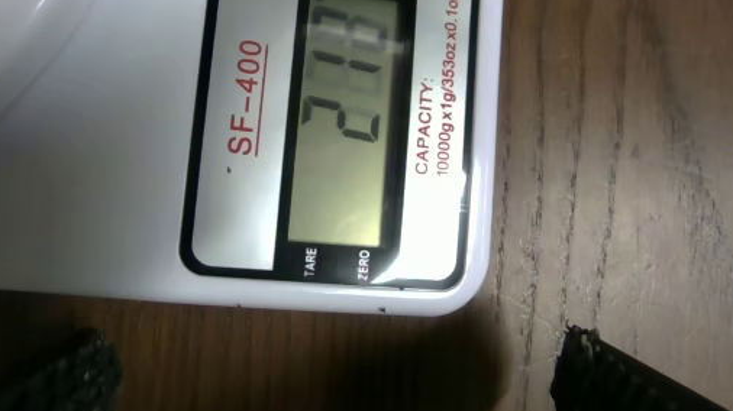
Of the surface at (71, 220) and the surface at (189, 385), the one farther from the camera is the surface at (189, 385).
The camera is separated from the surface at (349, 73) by 3.8 inches.
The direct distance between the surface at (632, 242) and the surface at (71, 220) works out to 5.0 inches.
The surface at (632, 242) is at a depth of 4.8 inches.
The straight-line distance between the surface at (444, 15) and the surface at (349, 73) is 1.0 inches.
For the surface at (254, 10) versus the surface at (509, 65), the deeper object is the surface at (509, 65).
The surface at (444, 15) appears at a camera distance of 4.0 inches.
